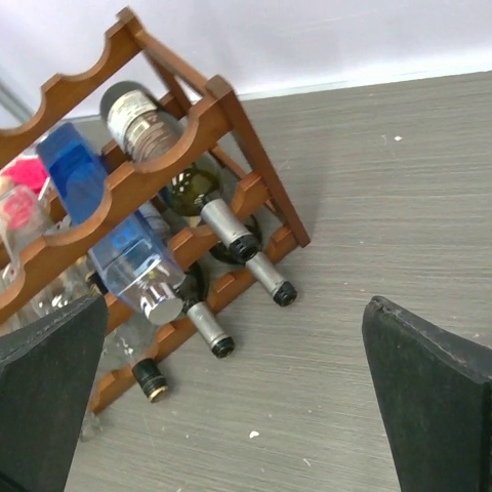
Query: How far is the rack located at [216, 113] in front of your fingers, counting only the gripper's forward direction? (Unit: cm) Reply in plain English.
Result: In the gripper's forward direction, the gap from the tips to the rack located at [216, 113] measures 24.8cm.
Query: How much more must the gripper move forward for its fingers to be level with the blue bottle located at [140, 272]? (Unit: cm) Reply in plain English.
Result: Moving straight along its axis, the tool tip reaches the level of the blue bottle located at [140, 272] after 16.3cm.
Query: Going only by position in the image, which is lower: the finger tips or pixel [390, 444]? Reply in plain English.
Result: In the image, pixel [390, 444] appears lower than the finger tips.
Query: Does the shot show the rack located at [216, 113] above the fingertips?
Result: Yes.
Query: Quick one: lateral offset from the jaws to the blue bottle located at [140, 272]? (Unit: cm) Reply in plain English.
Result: The lateral offset of the blue bottle located at [140, 272] from the gripper fingertips is 8.6cm left.
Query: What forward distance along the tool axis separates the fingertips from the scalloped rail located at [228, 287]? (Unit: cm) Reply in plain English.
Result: The fingertips would come level with the scalloped rail located at [228, 287] after a forward move of 23.5cm.
